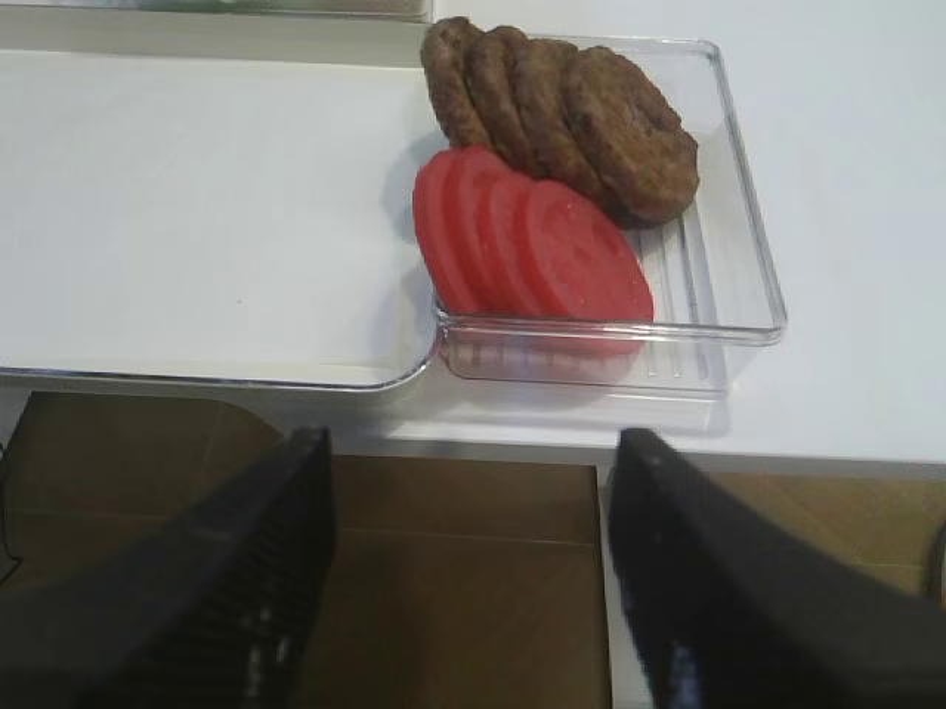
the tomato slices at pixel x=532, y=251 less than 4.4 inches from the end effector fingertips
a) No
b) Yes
a) No

